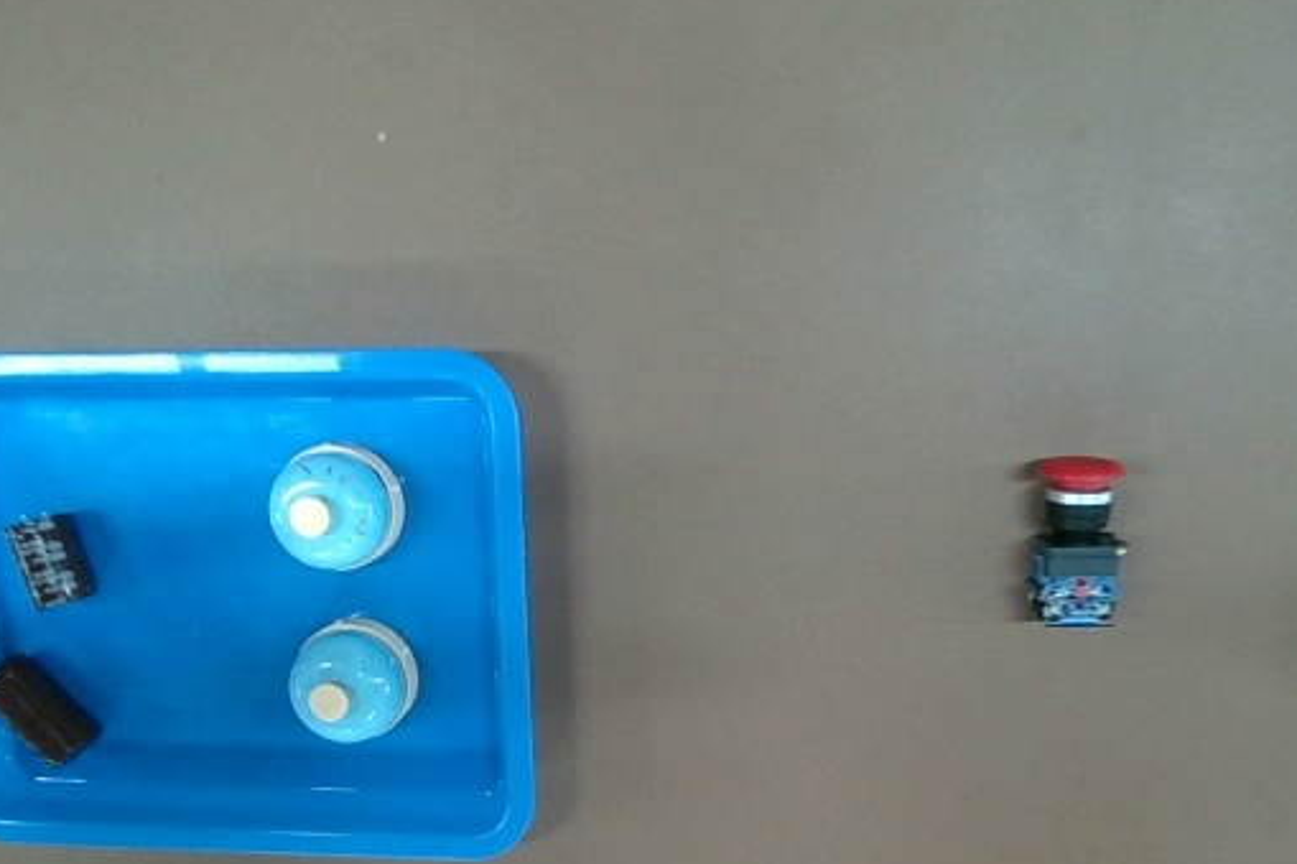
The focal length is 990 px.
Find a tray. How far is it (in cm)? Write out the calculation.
Location: (159, 447)
Endpoints: (204, 351), (208, 846)
Size in pixels = sqrt((208 - 204)^2 + (846 - 351)^2) = 495 px
Real size: about 26.2 cm
Distance = focal length * real size / size in pixels = 990 * 26.2 / 495 = 52.4 cm
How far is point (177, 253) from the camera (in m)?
0.494
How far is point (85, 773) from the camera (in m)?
0.553
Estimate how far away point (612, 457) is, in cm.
49.7
